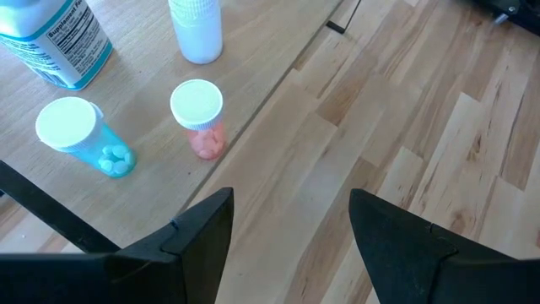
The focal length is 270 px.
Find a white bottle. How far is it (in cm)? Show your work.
Pixel: (196, 30)
Edges: (175, 32), (222, 32)
Size in pixels = 222 - 175 = 47 px
Actual size ≈ 3.3 cm
Distance = focal length × actual size / size in pixels = 270 × 3.3 / 47 = 19.0 cm
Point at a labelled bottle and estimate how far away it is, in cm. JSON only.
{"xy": [51, 38], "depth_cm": 15.8}
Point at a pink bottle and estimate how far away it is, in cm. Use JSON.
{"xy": [198, 118], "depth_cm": 13.6}
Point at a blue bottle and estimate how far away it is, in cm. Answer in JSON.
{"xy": [76, 134], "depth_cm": 12.6}
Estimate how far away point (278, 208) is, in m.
0.336
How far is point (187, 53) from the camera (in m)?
0.211
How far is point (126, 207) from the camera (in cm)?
17.7
